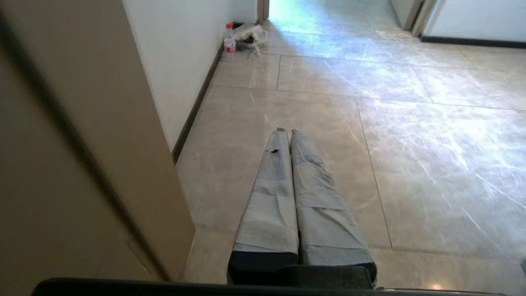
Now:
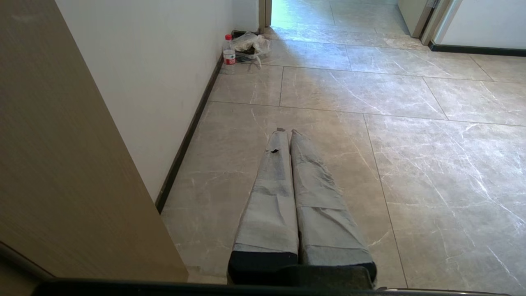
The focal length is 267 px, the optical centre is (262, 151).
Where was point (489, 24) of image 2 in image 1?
[474, 16]
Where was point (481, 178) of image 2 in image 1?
[460, 153]
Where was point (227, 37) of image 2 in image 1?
[227, 25]
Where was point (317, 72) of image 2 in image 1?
[312, 61]
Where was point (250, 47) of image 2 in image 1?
[249, 36]
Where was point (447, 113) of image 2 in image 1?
[432, 97]
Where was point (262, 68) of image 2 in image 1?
[261, 56]
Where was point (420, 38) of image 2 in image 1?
[410, 30]
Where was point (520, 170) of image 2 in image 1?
[496, 146]
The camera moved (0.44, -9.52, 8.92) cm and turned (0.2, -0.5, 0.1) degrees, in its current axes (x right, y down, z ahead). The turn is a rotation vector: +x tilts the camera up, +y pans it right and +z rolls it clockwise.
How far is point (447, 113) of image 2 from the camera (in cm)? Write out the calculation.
Same point in image 1: (432, 97)
Lens distortion: small
Corrected for the turn = (432, 97) rotated by (-0.2, 0.5, -0.1) degrees = (435, 97)
Shift in y = 97 − 113 = -16 px
Pixels from centre = 97 − 151 = -54 px
Depth = (focal length × move down − pixels from centre × move ahead) ÷ shift = (267 × (-9.52) − (-54) × 8.92) ÷ (-16) = (-2541.84 − (-481.68)) ÷ (-16) = -2060.16 ÷ (-16) = 128.8 cm
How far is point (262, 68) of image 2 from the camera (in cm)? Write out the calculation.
Same point in image 1: (261, 56)
Lens distortion: small
Corrected for the turn = (261, 56) rotated by (-0.2, 0.5, -0.1) degrees = (263, 57)
Shift in y = 57 − 68 = -11 px
Pixels from centre = 57 − 151 = -94 px
Depth = (focal length × move down − pixels from centre × move ahead) ÷ shift = (267 × (-9.52) − (-94) × 8.92) ÷ (-11) = (-2541.84 − (-838.48)) ÷ (-11) = -1703.36 ÷ (-11) = 154.9 cm
